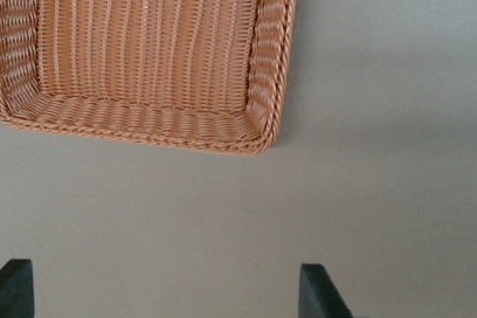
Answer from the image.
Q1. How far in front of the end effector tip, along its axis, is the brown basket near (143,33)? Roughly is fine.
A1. 0.42 metres along the approach axis.

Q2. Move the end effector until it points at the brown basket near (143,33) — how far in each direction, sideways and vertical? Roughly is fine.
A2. 0.06 metres left and 0.13 metres up, roughly.

